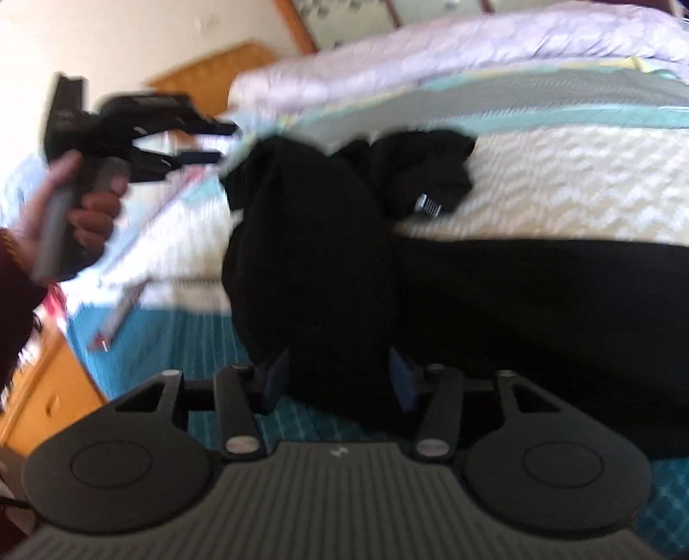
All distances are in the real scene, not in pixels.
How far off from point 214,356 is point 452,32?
1122mm

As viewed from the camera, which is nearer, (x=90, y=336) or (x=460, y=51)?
(x=90, y=336)

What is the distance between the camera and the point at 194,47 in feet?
4.37

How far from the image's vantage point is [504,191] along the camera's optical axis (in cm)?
28.5

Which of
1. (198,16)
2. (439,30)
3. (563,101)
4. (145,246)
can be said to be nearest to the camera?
(563,101)

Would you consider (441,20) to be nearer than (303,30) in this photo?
Yes

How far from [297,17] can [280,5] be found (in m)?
0.17

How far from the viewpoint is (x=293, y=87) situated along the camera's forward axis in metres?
1.07

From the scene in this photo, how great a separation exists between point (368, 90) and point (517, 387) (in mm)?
1052

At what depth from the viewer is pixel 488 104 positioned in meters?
0.47

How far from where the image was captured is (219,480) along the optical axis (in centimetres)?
4.6

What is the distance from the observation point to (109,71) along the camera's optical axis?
0.97 metres

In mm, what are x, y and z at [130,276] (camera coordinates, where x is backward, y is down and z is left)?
(-577, -2, 433)

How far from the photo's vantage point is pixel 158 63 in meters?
1.18

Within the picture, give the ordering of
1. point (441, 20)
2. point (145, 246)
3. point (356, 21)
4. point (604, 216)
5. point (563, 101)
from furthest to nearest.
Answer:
1. point (356, 21)
2. point (441, 20)
3. point (145, 246)
4. point (563, 101)
5. point (604, 216)

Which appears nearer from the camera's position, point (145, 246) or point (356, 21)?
point (145, 246)

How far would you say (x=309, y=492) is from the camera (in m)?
0.04

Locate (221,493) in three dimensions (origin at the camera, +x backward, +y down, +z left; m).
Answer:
(-0.043, 0.036, 0.019)

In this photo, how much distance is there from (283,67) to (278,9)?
123.0 cm

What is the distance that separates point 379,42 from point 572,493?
1.52m

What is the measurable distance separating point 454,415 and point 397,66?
3.481 ft

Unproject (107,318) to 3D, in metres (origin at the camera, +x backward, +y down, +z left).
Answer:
(-0.464, 0.073, 0.408)

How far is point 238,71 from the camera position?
146.5 cm
